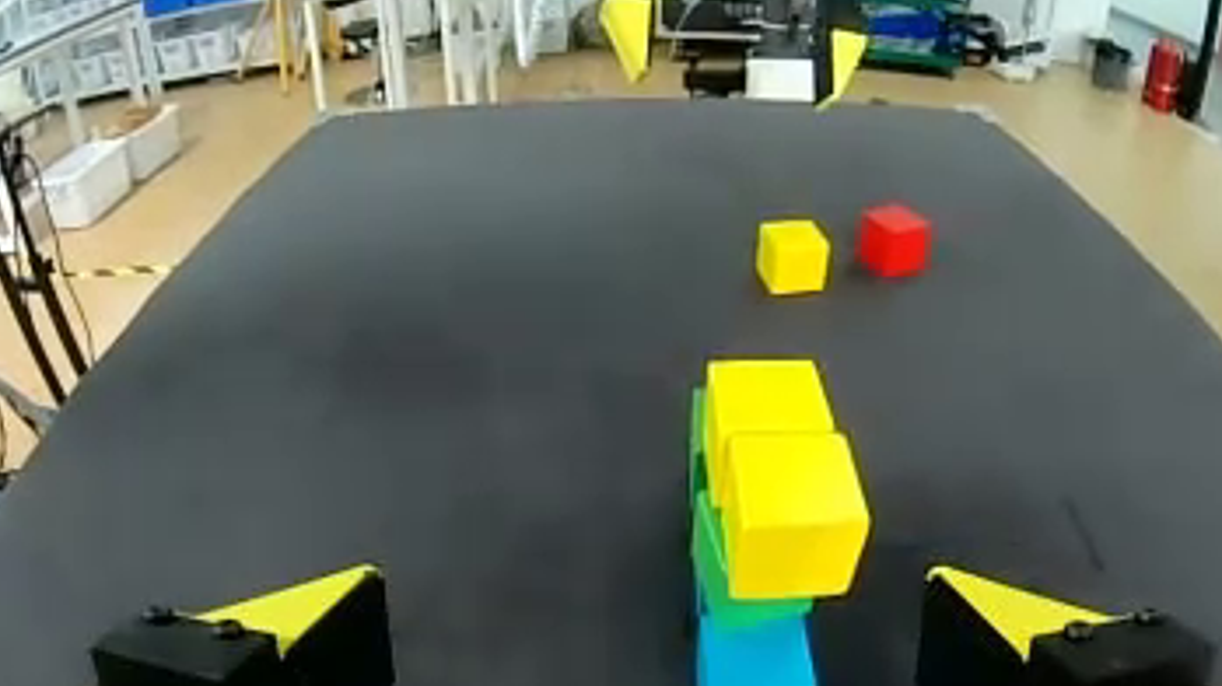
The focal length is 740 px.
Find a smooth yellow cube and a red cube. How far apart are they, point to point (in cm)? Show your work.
Smooth yellow cube: at (754, 397), depth ≈ 19.7 cm
Red cube: at (894, 239), depth ≈ 41.5 cm
Offset in the image plane ≈ 12.4 cm
Depth offset = 41.5 - 19.7 = 21.8 cm
Straight-line distance = sqrt(offset in the image plane^2 + depth offset^2) = sqrt(12.4^2 + 21.8^2) = 25.1 cm
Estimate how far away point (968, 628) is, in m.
0.086
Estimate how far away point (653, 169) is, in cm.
54.7
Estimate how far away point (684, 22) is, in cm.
357.3
